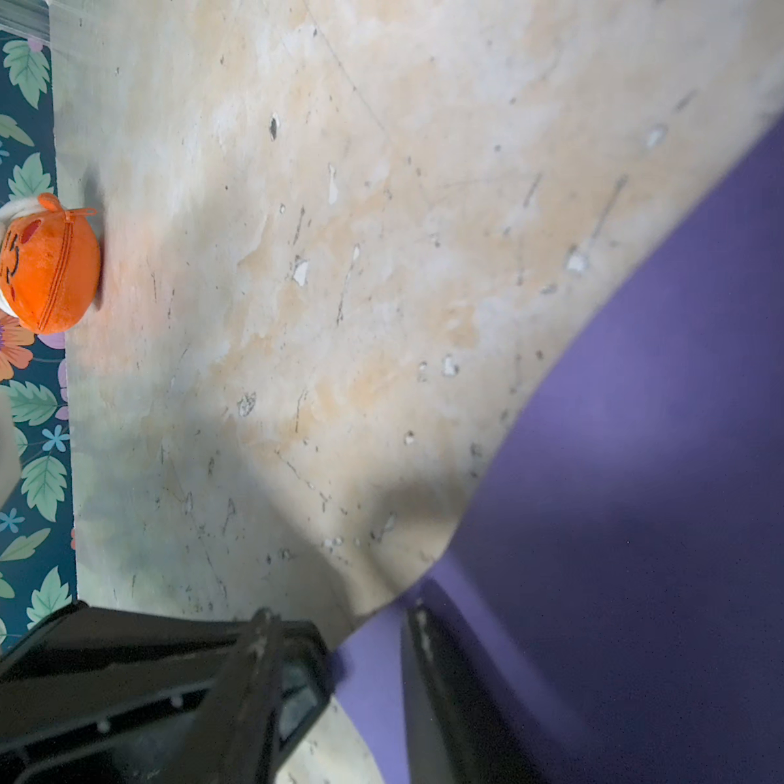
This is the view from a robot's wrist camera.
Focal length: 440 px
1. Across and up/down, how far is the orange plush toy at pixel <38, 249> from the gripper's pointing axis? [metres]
0.190 metres left, 0.034 metres up.
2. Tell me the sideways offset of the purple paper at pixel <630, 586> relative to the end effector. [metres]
0.041 metres right.
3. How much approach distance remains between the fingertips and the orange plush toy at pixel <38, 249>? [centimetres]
~22.3 centimetres.
